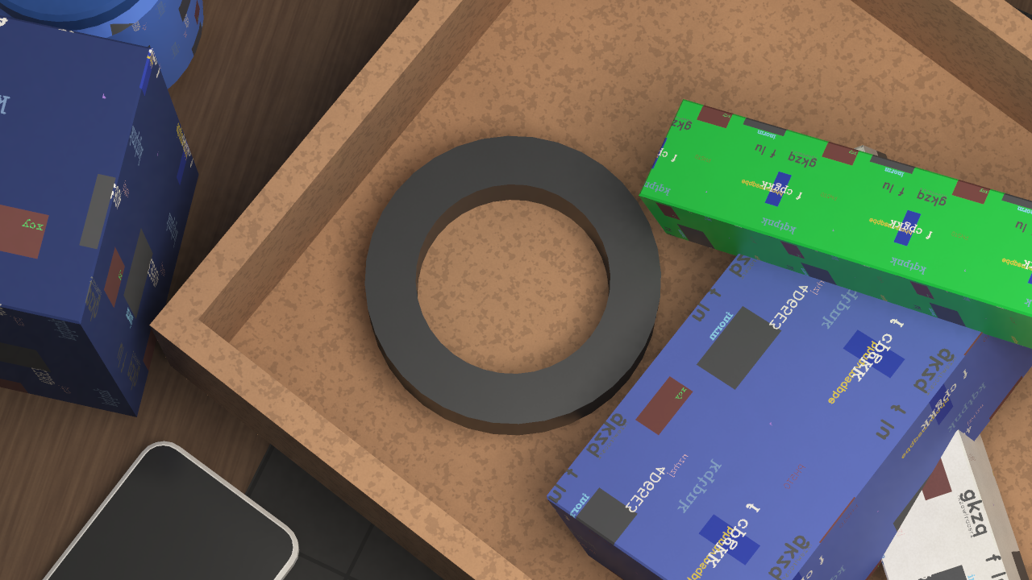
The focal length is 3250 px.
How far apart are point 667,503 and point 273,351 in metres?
0.183

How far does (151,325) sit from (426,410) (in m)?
0.126

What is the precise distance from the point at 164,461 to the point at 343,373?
0.258 ft

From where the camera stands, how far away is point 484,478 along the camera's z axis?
127.3cm

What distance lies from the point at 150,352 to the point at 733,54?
0.863 ft

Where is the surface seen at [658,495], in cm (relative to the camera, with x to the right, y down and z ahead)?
(5.3, 7.6, 120.0)

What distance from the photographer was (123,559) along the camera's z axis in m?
1.258

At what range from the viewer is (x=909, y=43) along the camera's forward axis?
4.307 feet

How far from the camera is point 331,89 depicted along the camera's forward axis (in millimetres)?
1312

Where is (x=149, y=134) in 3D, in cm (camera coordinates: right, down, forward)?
(-13.2, -5.6, 117.0)

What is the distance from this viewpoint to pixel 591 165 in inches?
50.25

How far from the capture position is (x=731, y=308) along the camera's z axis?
122.5cm

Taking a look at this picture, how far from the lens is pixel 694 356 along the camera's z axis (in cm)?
122.0

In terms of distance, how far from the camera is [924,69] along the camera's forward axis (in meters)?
1.310

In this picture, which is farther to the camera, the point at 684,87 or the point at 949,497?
the point at 684,87

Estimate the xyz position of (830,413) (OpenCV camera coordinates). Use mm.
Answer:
(116, 46, 1195)

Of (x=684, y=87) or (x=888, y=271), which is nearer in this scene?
(x=888, y=271)

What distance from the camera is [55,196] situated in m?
1.125

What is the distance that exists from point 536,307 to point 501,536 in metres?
0.093

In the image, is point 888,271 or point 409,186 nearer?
point 888,271

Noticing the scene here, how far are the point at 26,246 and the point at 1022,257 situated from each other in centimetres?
35.2
